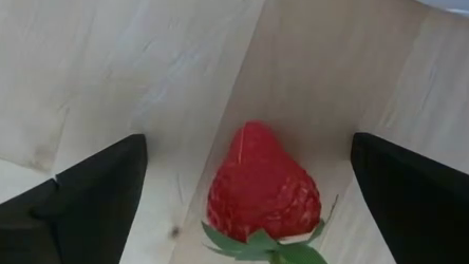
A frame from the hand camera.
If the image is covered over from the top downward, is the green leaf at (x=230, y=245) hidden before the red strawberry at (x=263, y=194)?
no

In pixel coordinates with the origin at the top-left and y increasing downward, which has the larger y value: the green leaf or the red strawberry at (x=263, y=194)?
the green leaf

